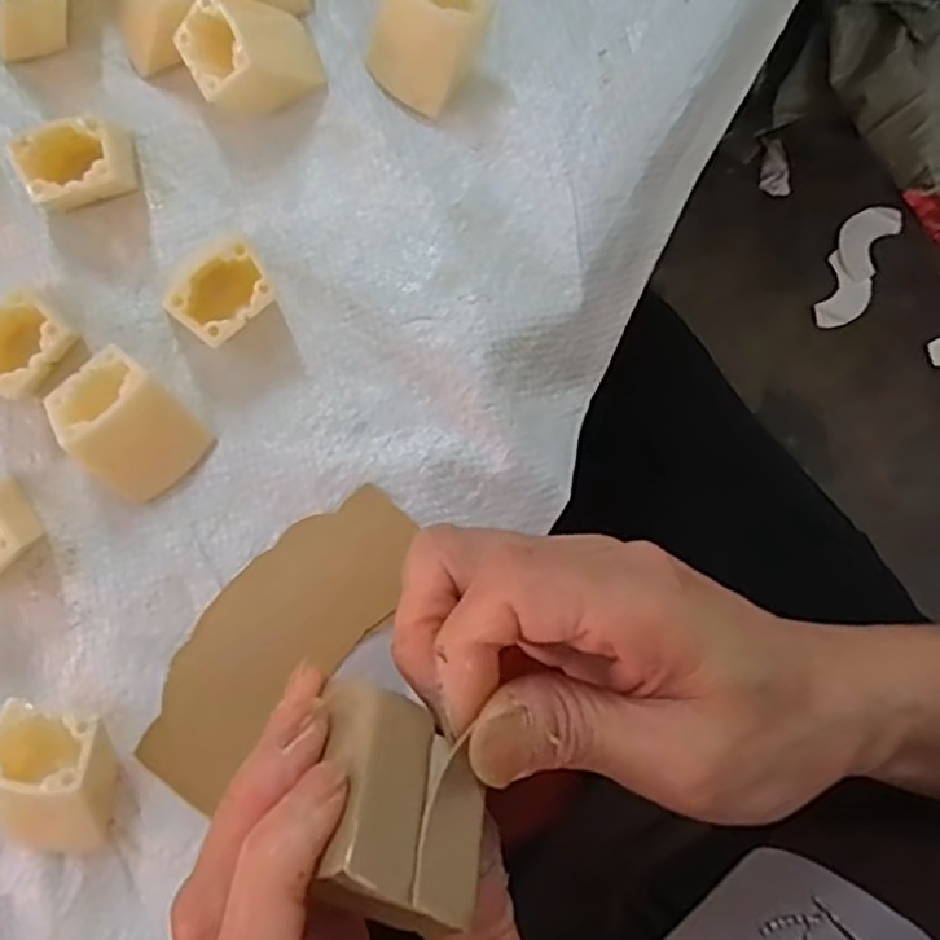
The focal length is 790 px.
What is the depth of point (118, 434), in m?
0.254
